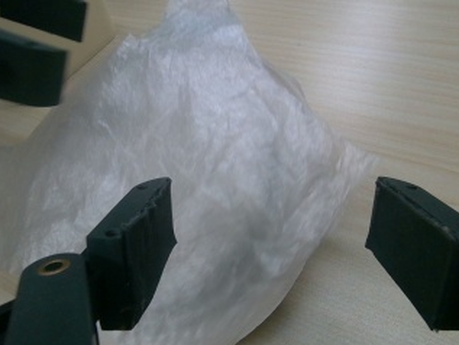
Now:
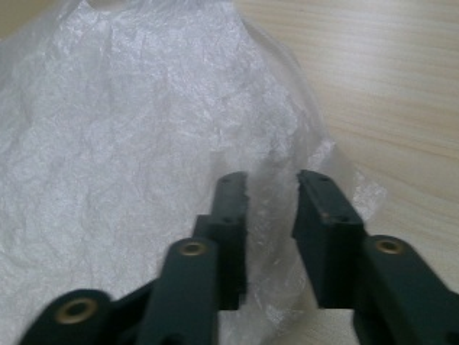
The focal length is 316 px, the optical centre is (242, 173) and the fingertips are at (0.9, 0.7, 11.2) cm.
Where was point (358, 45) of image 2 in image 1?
[348, 74]
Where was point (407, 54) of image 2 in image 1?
[389, 81]
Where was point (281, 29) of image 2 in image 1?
[282, 61]
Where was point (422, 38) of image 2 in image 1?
[400, 68]
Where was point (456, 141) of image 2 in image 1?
[431, 151]
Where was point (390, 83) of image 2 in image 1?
[375, 105]
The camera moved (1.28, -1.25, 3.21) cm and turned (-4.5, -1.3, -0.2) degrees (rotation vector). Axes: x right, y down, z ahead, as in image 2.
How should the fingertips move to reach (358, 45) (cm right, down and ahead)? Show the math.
In image 1: (348, 74)
Lens distortion: small
Without the rotation = (348, 74) rotated by (4.5, 1.3, 0.2) degrees = (360, 45)
Shift in x = 360 − 358 = 2 px, too small to triangulate
Depth by eye ≈ 22.1 cm
Right of the camera = (x − centre x) × depth / focal length = (358 − 242) × 22.1 / 316 = 8.1 cm
Down from the camera = (y − centre y) × depth / focal length = (45 − 173) × 22.1 / 316 = -9.0 cm
From the fingertips = (right, down, depth) − fingertips = (8.1, -9.0, 22.1) − (0.9, 0.7, 11.2) = (7.2, -9.7, 10.9) cm
Between the fingers? no
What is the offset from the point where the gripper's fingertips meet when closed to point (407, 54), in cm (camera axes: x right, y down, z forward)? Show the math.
In image 1: (389, 81)
Lens distortion: small
Without the rotation = (389, 81) rotated by (4.5, 1.3, 0.2) degrees = (402, 53)
Shift in x = 402 − 407 = -5 px, too small to triangulate
Depth by eye ≈ 21.1 cm
Right of the camera ≈ 11.1 cm
Down from the camera ≈ -8.1 cm
From the fingertips = (right, down, depth) − fingertips = (11.1, -8.1, 21.1) − (0.9, 0.7, 11.2) = (10.2, -8.8, 9.9) cm
Between the fingers? no
